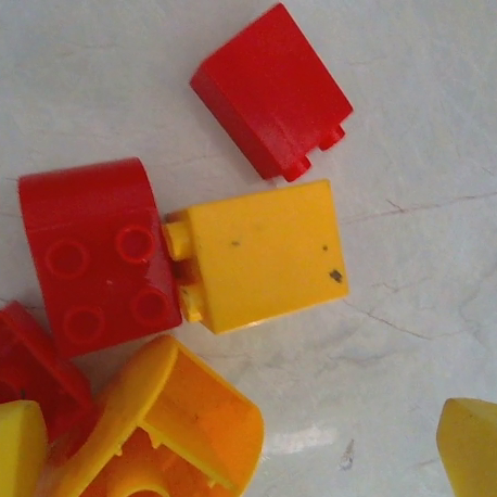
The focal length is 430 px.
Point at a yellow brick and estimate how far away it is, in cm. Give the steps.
Location: (262, 254)
Edges: (179, 276), (338, 239)
Size in the image = √((338 - 179)² + (276 - 239)²) = 163 px
Actual size ≈ 4.2 cm
Depth = focal length · actual size / size in the image = 430 · 4.2 / 163 = 11.1 cm
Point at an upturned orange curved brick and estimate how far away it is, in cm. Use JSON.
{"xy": [163, 445], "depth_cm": 9.5}
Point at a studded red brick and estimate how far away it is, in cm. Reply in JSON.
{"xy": [97, 254], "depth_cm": 10.1}
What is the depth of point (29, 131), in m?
0.114
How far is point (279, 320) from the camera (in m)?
0.142
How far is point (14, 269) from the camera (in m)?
0.115
